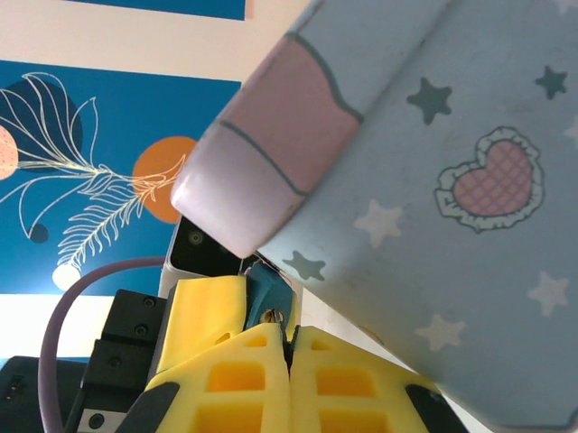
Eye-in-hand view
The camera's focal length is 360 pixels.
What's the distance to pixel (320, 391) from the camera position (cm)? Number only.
6.6
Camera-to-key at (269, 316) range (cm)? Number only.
11.4
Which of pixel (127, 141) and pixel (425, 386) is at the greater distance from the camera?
pixel (127, 141)
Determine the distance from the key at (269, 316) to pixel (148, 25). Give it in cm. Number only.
66.4
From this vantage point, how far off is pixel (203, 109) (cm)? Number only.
64.4
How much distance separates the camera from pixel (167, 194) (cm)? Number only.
65.6
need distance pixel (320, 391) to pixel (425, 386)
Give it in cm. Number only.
1.9
